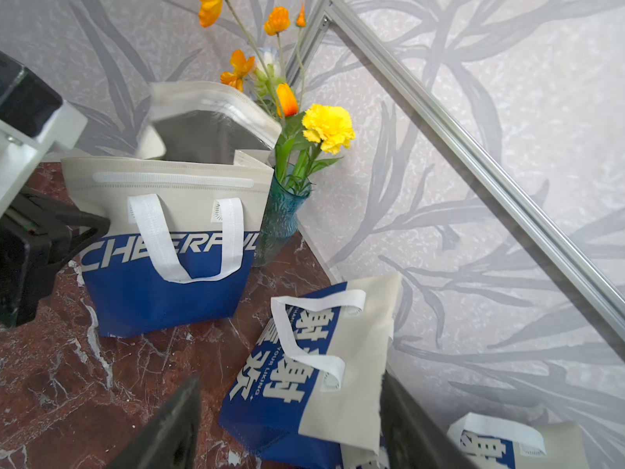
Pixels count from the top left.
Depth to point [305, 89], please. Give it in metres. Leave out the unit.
0.66

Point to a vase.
[279, 219]

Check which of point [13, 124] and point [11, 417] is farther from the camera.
point [11, 417]

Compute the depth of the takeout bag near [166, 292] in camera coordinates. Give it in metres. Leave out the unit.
0.32

